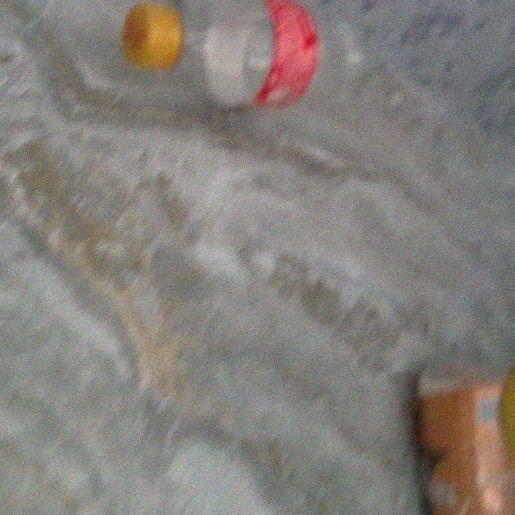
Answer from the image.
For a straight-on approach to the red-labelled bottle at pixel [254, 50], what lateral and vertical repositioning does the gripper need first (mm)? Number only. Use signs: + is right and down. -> 7, -31
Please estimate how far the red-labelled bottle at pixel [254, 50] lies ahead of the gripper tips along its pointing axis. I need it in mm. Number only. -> 198
